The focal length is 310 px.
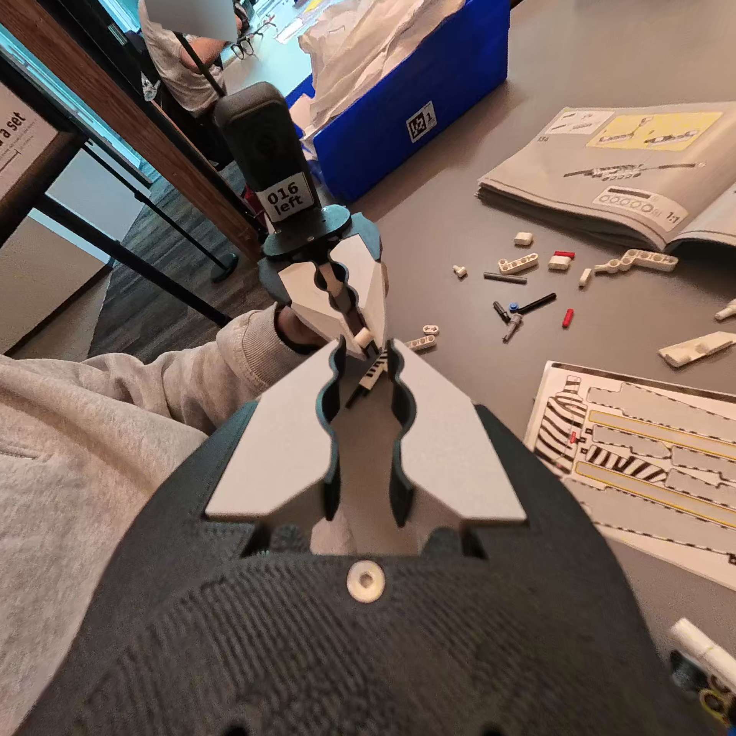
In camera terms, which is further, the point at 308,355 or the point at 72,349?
the point at 72,349

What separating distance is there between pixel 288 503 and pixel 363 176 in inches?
18.78

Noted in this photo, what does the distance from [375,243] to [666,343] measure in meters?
0.210

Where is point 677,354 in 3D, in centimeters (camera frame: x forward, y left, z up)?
(20.0, -20.0, 0.9)

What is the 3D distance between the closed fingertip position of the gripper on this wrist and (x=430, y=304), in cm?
18.4

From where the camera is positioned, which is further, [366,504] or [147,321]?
[147,321]

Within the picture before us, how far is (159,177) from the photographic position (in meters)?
4.197

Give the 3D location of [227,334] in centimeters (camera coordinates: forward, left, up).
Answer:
(33.3, 15.2, 3.6)

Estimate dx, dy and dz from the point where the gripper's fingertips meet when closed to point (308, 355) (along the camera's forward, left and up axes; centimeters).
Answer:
(14.4, 5.7, -0.3)

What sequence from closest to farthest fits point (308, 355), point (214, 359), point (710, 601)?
1. point (710, 601)
2. point (308, 355)
3. point (214, 359)

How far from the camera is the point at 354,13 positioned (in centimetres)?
38.0

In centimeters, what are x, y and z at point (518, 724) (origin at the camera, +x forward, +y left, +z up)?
(3.7, -1.8, -4.3)

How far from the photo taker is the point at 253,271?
6.412 ft

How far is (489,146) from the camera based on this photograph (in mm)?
379

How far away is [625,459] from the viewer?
0.634 feet

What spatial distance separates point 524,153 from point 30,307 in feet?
15.017

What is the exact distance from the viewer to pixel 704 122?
24.2cm

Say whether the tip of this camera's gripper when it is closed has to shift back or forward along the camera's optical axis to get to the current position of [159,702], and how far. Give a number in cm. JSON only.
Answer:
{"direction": "back", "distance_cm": 11.4}

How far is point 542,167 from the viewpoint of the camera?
0.309 meters

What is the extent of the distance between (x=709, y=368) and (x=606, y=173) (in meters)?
0.184

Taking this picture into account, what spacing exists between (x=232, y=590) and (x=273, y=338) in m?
0.267

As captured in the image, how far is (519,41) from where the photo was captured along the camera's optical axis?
1.461 ft

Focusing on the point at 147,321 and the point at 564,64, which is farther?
the point at 147,321

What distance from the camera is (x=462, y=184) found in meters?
0.371

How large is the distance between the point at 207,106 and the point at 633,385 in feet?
7.653

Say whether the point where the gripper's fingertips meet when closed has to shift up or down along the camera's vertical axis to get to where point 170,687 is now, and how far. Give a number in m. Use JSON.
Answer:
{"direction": "down", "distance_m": 0.055}

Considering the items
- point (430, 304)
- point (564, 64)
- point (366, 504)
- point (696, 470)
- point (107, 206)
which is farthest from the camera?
point (107, 206)
